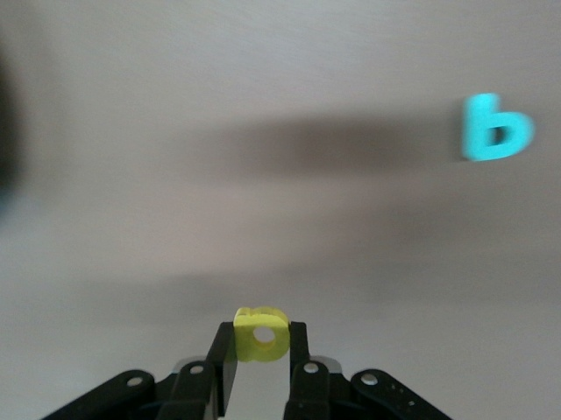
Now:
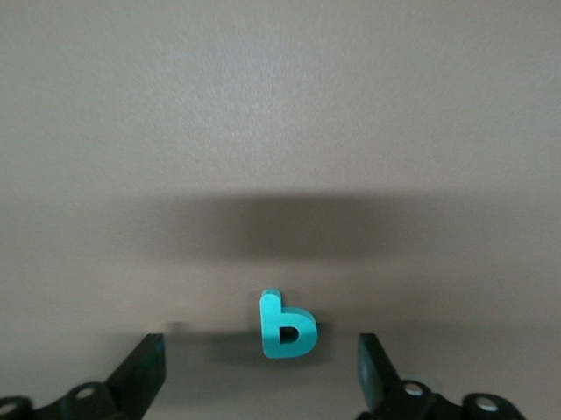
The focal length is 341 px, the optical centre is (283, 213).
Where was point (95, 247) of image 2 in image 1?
[309, 65]
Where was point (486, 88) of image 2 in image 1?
out of view
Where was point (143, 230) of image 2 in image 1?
[355, 41]
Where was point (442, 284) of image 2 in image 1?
out of view
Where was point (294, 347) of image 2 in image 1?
[507, 146]
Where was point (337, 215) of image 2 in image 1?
out of view
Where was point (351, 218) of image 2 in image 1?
out of view
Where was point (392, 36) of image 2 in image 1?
out of view
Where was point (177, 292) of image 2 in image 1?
[387, 104]
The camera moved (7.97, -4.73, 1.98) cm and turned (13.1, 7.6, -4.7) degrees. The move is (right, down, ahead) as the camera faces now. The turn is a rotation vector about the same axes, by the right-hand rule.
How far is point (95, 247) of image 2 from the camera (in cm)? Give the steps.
In image 1: (309, 65)
Lens distortion: small
Without the rotation = (309, 65) rotated by (-13.1, -7.6, 4.7) degrees = (271, 152)
Shift in x = 271 - 95 = 176 px
Pixels from centre = 271 - 283 = -12 px
Depth = (focal length * move right - pixels from centre * move ahead) / shift = (341 * 7.97 - (-12) * 1.98) / 176 = (2717.77 - (-23.76)) / 176 = 2741.53 / 176 = 15.6 cm
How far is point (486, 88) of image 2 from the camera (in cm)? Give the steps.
In image 1: out of view, so can't triangulate
Depth: about 14.5 cm
